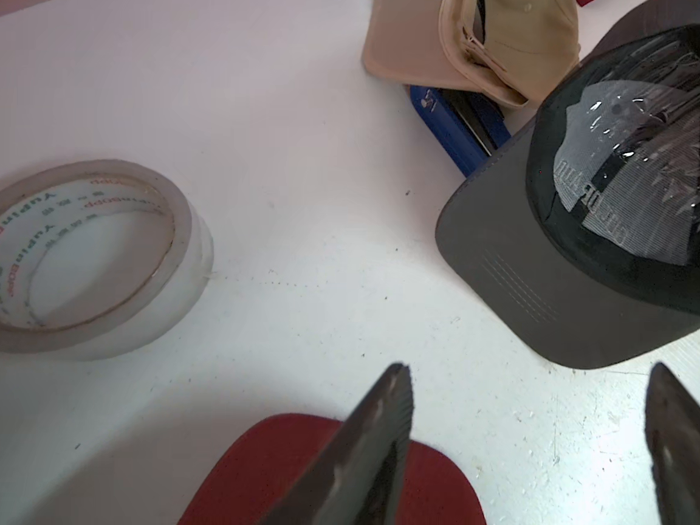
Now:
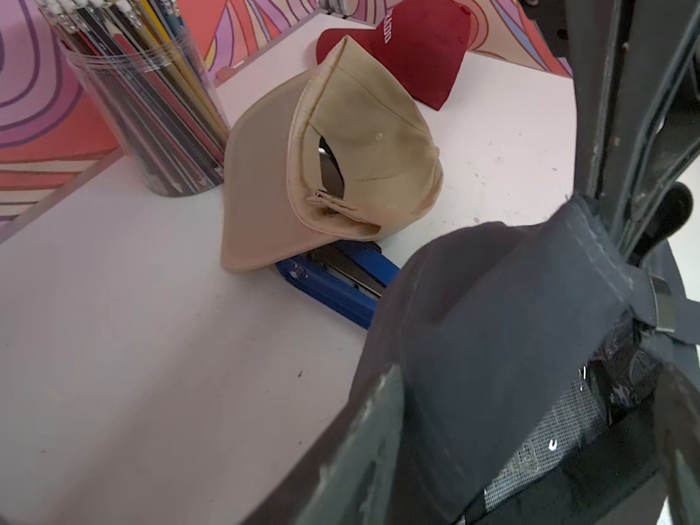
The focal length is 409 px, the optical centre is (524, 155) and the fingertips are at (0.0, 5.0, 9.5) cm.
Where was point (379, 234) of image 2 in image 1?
[521, 105]
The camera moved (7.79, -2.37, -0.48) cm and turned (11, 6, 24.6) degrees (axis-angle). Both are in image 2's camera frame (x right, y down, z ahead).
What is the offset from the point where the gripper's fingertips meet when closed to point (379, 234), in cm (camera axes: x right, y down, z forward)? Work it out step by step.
Match in image 1: (521, 105)
Lens distortion: small
Corrected for the turn = (521, 105) rotated by (-11, -6, -24.6) degrees = (475, 196)
Shift in x = 475 − 379 = 96 px
Pixels from centre = 475 − 524 = -49 px
Depth = (focal length × move right − pixels from centre × move ahead) / shift = (409 × 7.79 − (-49) × (-0.48)) / 96 = (3186.11 − 23.52) / 96 = 3162.59 / 96 = 32.9 cm
Right of the camera ≈ -11.7 cm
Down from the camera ≈ 6.0 cm
Offset = (right, down, depth) − fingertips = (-11.7, 6.0, 32.9) − (0.0, 5.0, 9.5) = (-11.7, 1.0, 23.4) cm
If I closed now, would that point be between the fingertips? no
